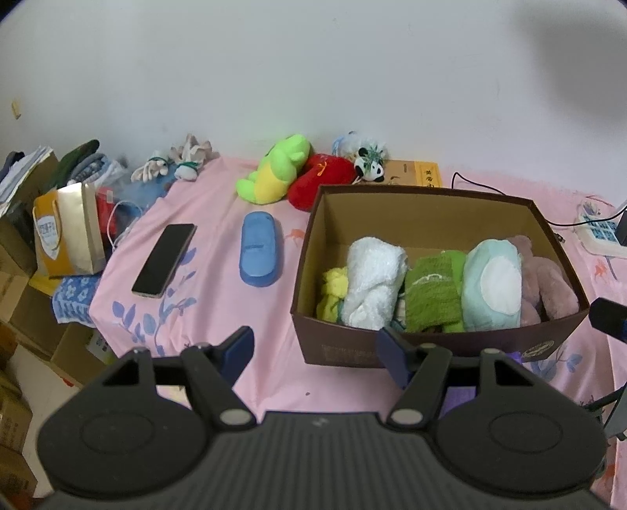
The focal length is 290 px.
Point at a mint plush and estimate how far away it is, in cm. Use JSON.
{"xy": [494, 290], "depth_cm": 24.8}
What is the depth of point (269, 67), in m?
0.52
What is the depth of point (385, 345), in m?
0.13
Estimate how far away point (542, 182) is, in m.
0.56
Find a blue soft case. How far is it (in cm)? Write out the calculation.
Position in the image: (259, 255)
Opposite edges: (240, 249), (278, 249)
Apparent size = 278 − 240 = 38 px
True size ≈ 6.0 cm
Depth = focal length × true size / apparent size = 290 × 6.0 / 38 = 45.8 cm
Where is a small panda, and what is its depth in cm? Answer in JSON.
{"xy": [370, 165], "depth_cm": 55.4}
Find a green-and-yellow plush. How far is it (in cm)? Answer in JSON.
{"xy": [274, 173], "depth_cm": 52.0}
